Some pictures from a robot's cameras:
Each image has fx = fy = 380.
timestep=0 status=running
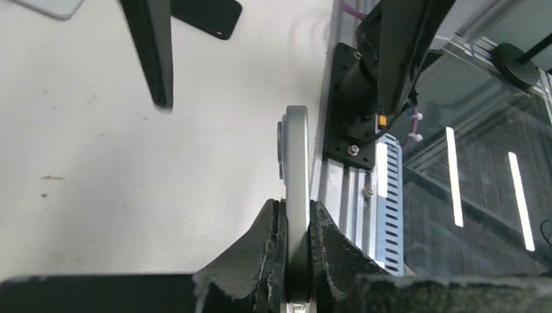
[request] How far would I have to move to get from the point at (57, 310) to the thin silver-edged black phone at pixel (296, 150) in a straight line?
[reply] 10.1 cm
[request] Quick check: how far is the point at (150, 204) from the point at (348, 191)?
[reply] 22.0 cm
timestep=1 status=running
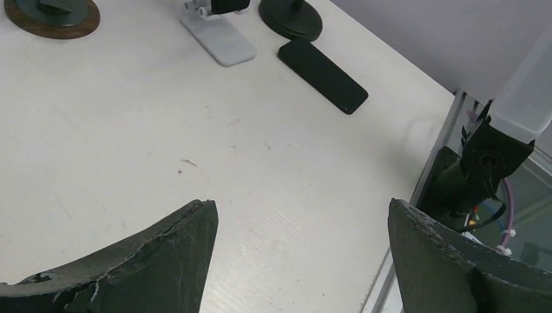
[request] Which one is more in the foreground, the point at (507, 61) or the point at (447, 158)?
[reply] the point at (447, 158)
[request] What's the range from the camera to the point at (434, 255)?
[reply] 9.4 cm
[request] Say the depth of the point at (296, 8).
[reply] 62.5 cm
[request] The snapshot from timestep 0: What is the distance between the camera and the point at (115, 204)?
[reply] 33.5 cm
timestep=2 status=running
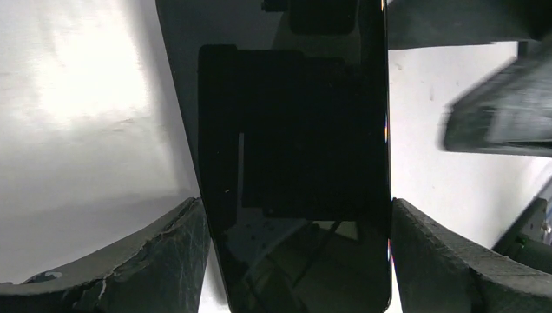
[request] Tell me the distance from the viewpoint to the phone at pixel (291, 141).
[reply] 13.1 cm
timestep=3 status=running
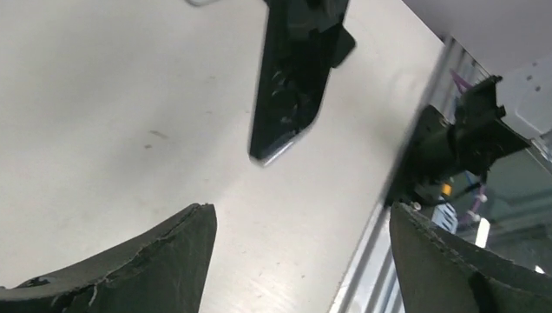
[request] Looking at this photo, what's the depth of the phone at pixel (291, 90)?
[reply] 20.4 cm
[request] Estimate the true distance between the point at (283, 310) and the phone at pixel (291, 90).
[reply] 23.0 cm
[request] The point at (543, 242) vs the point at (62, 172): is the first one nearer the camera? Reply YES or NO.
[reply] NO
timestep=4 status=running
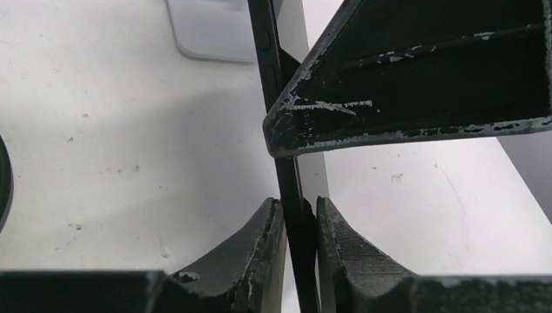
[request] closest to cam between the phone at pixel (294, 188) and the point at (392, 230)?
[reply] the phone at pixel (294, 188)
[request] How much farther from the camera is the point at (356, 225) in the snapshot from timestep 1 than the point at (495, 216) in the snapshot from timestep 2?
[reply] 7.5 cm
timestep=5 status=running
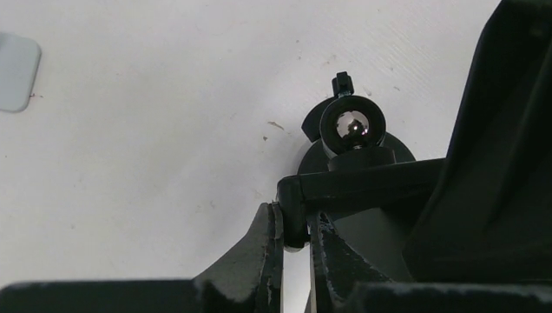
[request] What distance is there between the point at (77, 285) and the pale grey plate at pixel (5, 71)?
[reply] 38.2 cm
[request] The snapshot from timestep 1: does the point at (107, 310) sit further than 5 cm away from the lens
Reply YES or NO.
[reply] YES
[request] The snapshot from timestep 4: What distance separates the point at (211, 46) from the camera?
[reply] 27.1 cm
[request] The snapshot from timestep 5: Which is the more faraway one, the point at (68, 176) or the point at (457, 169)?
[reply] the point at (68, 176)
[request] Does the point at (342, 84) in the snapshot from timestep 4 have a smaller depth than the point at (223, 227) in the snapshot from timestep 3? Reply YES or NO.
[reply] YES
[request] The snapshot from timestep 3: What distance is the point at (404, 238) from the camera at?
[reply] 12.2 cm
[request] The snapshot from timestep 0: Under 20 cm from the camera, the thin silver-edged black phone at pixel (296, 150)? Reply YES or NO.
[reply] YES
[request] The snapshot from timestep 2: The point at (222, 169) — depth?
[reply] 13.5 cm
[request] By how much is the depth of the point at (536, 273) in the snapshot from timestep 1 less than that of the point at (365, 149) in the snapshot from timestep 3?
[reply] 39.8 cm
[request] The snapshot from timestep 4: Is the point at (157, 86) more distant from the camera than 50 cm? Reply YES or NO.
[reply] NO
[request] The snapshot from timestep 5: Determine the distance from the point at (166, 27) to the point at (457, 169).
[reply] 32.6 cm
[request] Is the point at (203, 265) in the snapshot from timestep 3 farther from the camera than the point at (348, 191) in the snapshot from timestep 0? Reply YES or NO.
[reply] NO
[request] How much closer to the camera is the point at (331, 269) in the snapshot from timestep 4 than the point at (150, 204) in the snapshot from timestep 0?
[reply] 26.5 cm
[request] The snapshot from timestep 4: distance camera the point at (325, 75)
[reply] 10.7 cm
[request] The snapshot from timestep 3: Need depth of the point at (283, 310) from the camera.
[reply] 34.8 cm
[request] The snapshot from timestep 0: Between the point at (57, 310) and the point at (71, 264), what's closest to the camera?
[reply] the point at (57, 310)
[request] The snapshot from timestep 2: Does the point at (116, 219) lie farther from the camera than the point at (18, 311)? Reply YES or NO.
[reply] YES
